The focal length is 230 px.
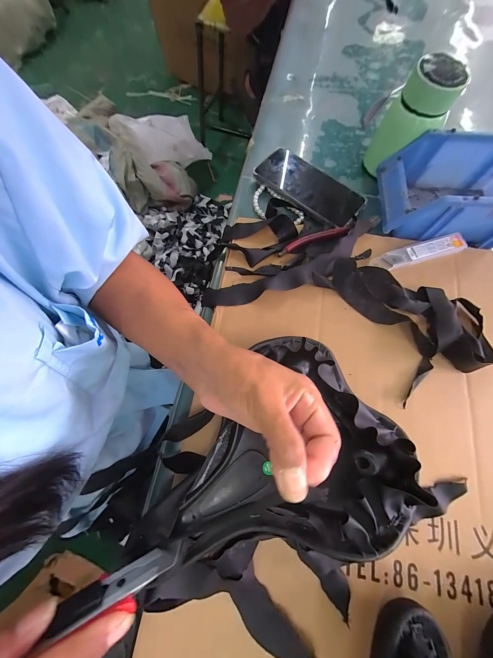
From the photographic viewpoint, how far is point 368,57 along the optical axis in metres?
0.51

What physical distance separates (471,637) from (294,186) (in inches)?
20.07

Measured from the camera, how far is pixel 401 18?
0.59 m

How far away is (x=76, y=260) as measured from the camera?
0.17 metres

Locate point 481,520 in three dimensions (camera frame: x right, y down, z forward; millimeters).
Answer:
(225, 184, 224)

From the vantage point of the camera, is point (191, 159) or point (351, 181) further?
point (191, 159)

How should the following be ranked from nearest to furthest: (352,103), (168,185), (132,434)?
(132,434)
(352,103)
(168,185)

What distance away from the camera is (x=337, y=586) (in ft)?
0.68

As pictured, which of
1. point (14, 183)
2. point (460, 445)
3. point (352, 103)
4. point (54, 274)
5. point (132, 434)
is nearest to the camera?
point (14, 183)

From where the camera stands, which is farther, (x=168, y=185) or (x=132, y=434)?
(x=168, y=185)

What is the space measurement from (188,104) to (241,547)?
7.988ft

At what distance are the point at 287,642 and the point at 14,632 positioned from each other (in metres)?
0.20

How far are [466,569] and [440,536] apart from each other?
30mm

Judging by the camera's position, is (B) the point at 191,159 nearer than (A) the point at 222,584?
No

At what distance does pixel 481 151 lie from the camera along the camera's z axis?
316 mm

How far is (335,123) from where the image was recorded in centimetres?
42.2

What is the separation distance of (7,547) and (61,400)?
0.10 metres

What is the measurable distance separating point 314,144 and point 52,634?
24.27 inches

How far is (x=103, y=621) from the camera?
0.464ft

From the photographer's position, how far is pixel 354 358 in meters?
0.28

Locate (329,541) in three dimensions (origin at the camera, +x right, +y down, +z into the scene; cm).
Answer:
(5.5, 14.2, 15.6)

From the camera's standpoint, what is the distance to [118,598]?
15.4 centimetres

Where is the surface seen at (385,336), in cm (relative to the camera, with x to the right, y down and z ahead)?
(16.5, 0.9, 27.6)
